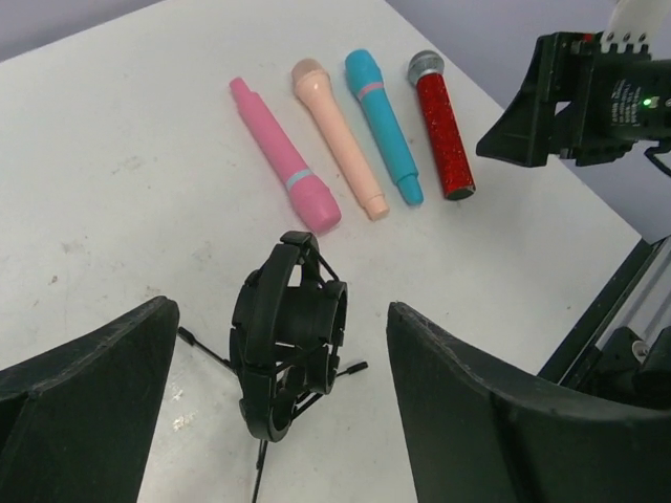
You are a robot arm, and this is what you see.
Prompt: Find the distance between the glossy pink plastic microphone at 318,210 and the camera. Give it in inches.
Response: Looks like 20.2 inches.

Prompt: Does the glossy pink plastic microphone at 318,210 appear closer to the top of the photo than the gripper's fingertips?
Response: Yes.

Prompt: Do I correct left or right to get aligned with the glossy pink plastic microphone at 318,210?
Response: right

